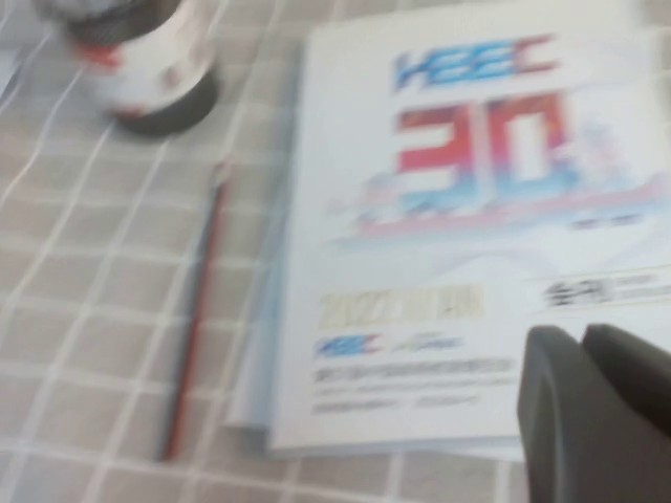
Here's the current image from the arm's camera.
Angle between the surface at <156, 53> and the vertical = 1°
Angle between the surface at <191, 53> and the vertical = 3°
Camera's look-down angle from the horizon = 56°
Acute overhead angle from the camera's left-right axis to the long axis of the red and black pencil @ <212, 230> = 87°
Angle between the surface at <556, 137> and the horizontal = 1°
